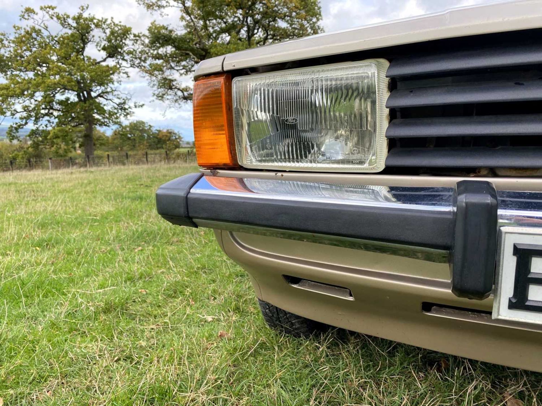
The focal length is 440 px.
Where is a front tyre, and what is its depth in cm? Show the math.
Location: (289, 321)
Opposite edges: (259, 308), (323, 331)
Apparent size = √((323 − 259)² + (331 − 308)²) = 68 px
Actual size ≈ 14.8 cm
Distance from the camera = focal length × actual size ÷ apparent size = 440 × 14.8 ÷ 68 = 95.8 cm
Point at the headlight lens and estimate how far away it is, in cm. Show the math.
Location: (314, 118)
Opposite edges: (235, 123), (386, 112)
Apparent size = √((386 − 235)² + (123 − 112)²) = 151 px
Actual size ≈ 25.0 cm
Distance from the camera = focal length × actual size ÷ apparent size = 440 × 25.0 ÷ 151 = 72.8 cm
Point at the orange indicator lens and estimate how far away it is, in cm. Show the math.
Location: (214, 122)
Opposite edges: (212, 77), (216, 165)
Apparent size = √((216 − 212)² + (165 − 77)²) = 88 px
Actual size ≈ 16.1 cm
Distance from the camera = focal length × actual size ÷ apparent size = 440 × 16.1 ÷ 88 = 80.5 cm
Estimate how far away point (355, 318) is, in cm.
76.4
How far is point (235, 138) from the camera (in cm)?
79.1
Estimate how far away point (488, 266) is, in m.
0.514
